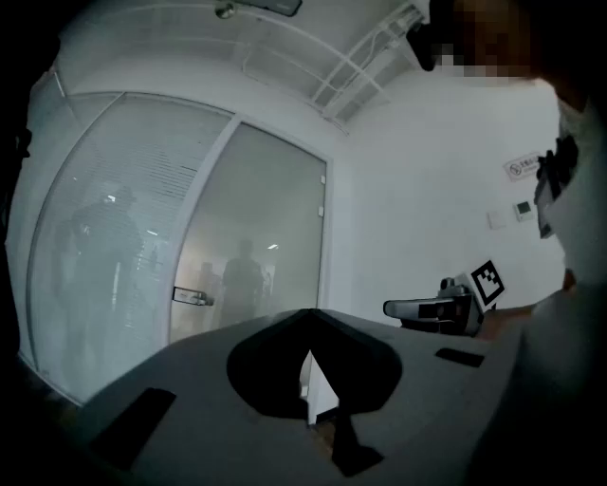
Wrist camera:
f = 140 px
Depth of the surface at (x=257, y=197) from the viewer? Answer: ~0.864 metres
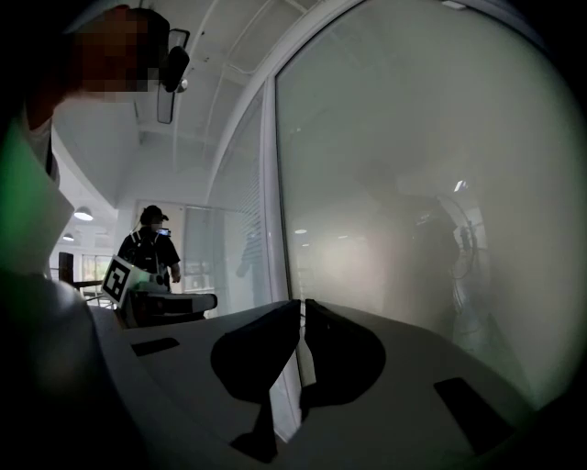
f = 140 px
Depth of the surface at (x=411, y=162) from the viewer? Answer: ~0.168 metres
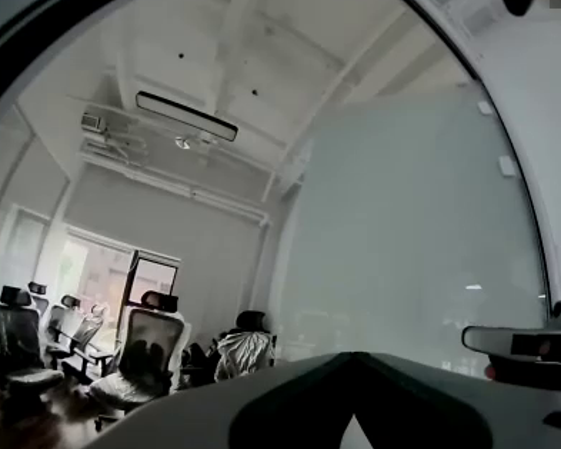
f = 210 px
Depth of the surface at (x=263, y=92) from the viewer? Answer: ~2.540 metres
